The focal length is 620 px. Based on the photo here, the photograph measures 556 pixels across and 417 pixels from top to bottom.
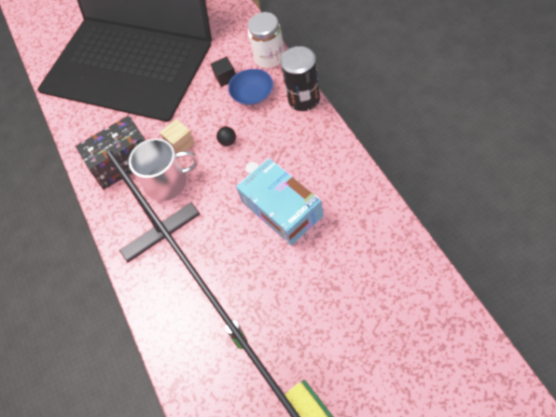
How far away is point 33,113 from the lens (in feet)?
8.224

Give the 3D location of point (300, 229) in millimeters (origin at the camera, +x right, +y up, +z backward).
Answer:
(40, -36, -1092)

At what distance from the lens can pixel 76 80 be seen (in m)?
1.367

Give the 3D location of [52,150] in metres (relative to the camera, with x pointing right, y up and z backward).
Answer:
(-0.866, 0.222, -2.395)

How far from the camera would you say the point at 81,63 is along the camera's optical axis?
4.559 feet

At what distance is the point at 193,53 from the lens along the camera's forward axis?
1.359 metres

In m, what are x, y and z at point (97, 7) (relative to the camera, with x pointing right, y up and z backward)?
(-0.411, 0.456, -1.420)

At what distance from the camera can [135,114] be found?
130.3 centimetres

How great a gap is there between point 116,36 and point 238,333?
912 millimetres

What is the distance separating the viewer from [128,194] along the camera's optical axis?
1.212 metres

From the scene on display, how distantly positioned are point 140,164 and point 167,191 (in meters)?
0.078

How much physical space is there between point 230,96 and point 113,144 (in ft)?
0.838

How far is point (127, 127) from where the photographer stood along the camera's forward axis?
1.197 meters

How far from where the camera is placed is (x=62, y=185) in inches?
90.78

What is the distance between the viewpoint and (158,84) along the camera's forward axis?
1.329 m

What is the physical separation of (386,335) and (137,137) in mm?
582

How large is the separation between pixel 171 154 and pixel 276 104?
243 millimetres
